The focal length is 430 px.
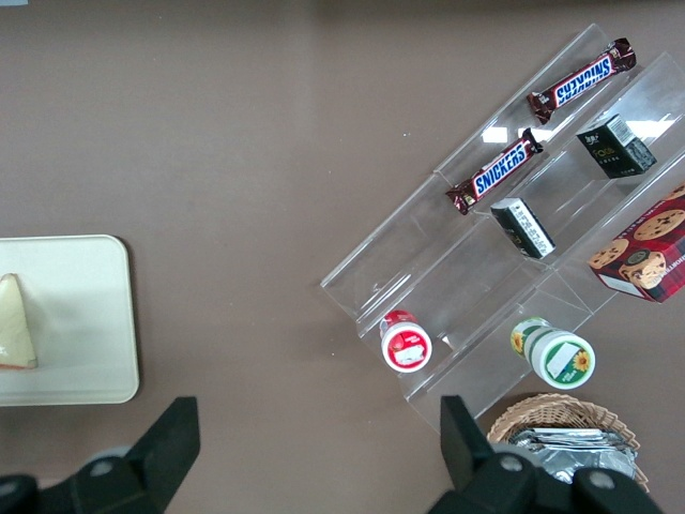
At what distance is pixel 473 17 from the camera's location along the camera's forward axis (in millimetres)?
576

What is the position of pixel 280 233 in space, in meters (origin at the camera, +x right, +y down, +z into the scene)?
(-0.097, -0.028, 0.607)

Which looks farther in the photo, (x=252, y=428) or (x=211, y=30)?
(x=252, y=428)

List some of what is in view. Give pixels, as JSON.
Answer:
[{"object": "sandwich", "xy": [16, 320]}]

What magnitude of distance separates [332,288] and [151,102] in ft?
1.185

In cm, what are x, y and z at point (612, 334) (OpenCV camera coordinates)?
(37.9, 11.6, 61.5)

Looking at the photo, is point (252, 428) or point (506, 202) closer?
point (506, 202)

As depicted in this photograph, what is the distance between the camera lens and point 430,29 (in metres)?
0.578

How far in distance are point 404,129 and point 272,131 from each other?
0.603 ft

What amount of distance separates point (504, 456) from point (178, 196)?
58.9 cm

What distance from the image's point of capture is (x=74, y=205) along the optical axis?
608 mm

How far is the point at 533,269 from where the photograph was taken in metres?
0.587

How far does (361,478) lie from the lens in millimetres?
648

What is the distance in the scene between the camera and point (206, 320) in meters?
0.623

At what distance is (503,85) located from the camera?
58.6cm

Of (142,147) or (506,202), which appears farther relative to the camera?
(142,147)

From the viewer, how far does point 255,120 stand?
59.2 cm

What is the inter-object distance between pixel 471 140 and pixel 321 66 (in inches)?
9.06
